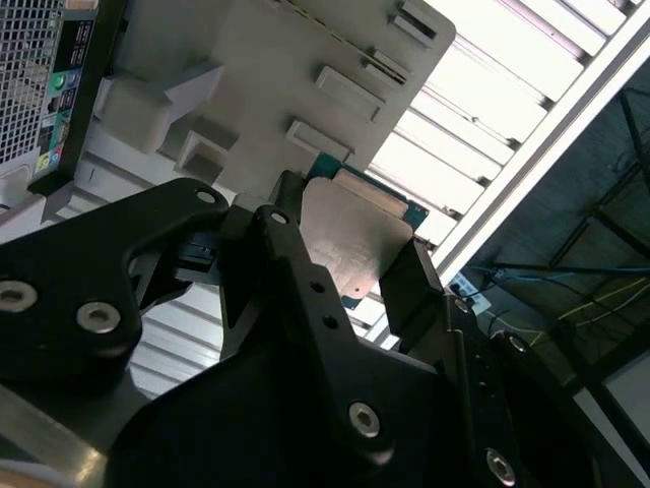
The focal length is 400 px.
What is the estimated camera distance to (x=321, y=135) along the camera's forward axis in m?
0.330

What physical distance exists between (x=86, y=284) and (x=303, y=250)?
48 millimetres

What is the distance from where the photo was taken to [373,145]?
1.127 ft

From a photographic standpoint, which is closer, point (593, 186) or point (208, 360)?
point (208, 360)

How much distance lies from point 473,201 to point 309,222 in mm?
278

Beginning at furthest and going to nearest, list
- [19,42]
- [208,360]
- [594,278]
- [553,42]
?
1. [594,278]
2. [208,360]
3. [553,42]
4. [19,42]

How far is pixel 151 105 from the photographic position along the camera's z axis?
0.649ft

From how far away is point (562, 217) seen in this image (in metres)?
1.267

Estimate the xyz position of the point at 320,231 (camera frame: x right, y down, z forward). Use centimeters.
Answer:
(-0.1, -0.4, 14.1)

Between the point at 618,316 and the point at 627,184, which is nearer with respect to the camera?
the point at 627,184

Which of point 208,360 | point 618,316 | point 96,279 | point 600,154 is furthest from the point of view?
point 618,316

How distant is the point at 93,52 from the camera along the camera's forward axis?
0.304 m

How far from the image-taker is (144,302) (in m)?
0.096

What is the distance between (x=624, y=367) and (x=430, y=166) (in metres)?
1.222

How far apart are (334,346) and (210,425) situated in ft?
0.080

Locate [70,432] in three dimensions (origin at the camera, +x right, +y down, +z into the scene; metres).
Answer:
(-0.033, 0.025, 0.052)

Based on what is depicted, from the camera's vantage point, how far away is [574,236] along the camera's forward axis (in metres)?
1.270

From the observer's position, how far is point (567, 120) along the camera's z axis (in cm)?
33.4

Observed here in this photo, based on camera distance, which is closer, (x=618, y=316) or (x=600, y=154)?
(x=600, y=154)

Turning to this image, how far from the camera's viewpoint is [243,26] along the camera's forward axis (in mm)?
302

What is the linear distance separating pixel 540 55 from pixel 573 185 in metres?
1.078

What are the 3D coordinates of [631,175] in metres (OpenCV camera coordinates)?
(0.909, -0.197, 1.173)

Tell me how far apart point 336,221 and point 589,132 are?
1.285m
